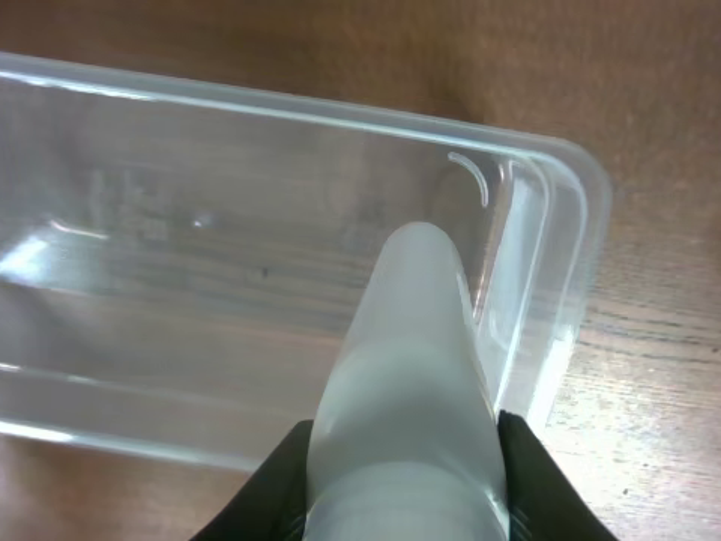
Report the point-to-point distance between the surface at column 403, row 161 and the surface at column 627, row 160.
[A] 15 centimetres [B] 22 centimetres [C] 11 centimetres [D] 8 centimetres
C
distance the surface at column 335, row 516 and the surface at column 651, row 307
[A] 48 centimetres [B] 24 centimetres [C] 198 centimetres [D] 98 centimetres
B
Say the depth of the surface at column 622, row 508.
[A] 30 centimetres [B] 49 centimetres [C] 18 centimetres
A
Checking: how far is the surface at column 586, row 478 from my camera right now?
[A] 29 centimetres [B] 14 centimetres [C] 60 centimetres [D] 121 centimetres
A
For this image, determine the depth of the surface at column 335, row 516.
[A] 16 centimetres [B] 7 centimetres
B
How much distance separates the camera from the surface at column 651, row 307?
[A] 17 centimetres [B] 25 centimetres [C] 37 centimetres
B
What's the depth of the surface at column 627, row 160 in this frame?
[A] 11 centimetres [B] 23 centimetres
B
